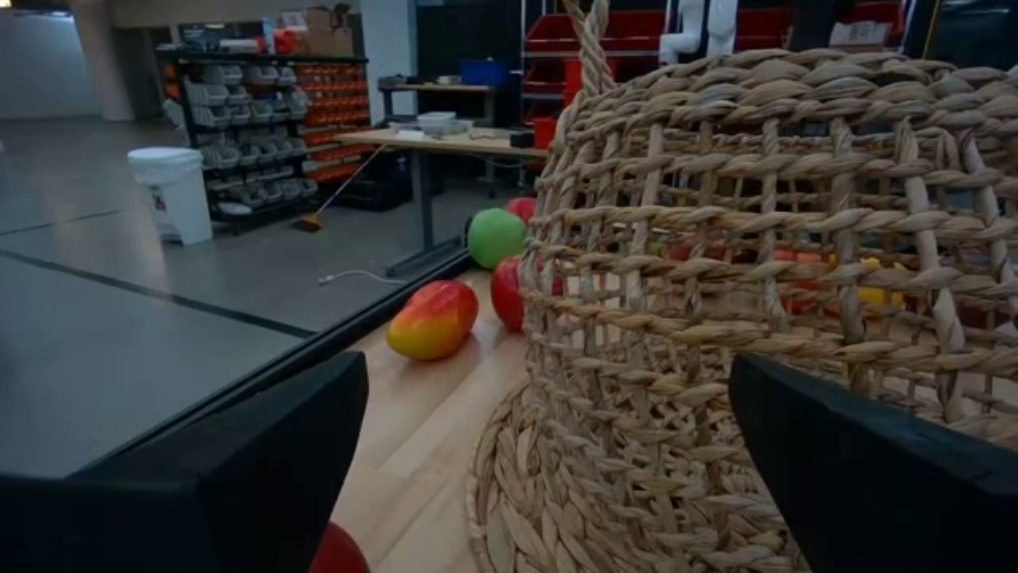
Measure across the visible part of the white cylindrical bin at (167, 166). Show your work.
Physical size ~ 52.1 cm
Edge pixels: (164, 149), (175, 239)
Size in pixels = sqrt((175 - 164)**2 + (239 - 149)**2) = 91 px
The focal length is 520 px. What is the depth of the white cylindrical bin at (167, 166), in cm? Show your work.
Distance = focal length * physical size / size in pixels = 520 * 52.1 / 91 = 297.7 cm
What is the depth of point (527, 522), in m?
0.271
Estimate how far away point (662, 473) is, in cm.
17.0
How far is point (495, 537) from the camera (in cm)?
26.9
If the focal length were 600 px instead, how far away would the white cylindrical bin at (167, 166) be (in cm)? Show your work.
Distance = focal length * physical size / size in pixels = 600 * 52.1 / 91 = 343.5 cm
